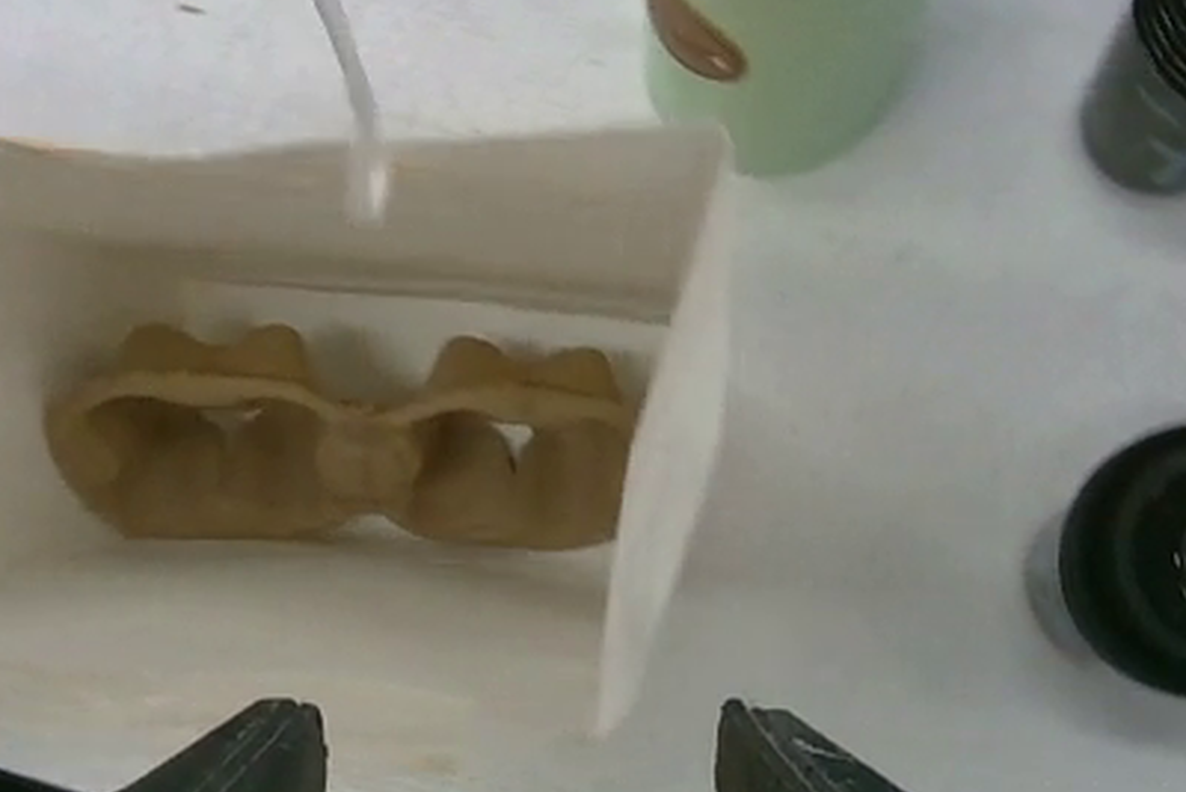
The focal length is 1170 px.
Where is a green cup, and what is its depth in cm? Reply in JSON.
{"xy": [781, 43], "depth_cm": 38.4}
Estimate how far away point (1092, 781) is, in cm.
44.6
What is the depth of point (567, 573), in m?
0.45
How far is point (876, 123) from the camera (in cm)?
48.3
